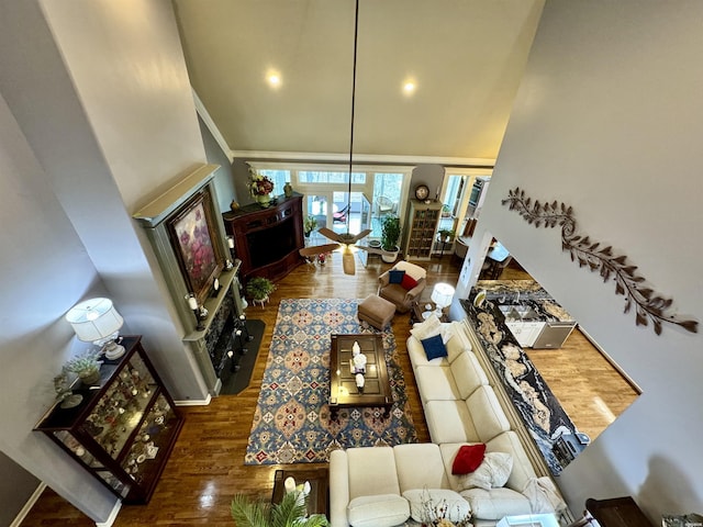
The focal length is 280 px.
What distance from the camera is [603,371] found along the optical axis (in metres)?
4.75

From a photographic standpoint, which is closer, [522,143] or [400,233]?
[522,143]

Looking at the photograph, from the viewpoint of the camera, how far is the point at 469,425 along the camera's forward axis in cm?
366

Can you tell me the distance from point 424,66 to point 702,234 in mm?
3821

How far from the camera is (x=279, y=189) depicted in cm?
716

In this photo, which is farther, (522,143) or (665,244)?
(522,143)

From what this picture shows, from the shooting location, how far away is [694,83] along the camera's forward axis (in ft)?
6.21

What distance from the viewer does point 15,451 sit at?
2139 mm

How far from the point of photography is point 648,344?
2.17 metres

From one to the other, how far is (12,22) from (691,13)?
4.40 m

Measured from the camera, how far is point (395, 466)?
3.22 m

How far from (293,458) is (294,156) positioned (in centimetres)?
577

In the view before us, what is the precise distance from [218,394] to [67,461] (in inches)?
70.4

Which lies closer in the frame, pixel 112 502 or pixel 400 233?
pixel 112 502

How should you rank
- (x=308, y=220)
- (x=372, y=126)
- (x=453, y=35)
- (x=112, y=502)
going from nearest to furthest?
(x=112, y=502), (x=453, y=35), (x=372, y=126), (x=308, y=220)

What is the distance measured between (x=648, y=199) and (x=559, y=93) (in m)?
1.53

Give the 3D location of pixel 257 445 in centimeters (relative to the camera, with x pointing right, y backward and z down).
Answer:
(-123, -371, 239)

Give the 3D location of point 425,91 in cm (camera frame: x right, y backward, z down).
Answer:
(123, -468, -285)

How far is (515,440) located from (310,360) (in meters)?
3.07

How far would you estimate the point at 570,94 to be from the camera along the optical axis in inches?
111

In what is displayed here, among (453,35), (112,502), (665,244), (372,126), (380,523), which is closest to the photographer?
(665,244)

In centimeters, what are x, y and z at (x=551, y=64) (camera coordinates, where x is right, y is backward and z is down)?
(217, -306, -216)

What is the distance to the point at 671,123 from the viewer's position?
2.00m
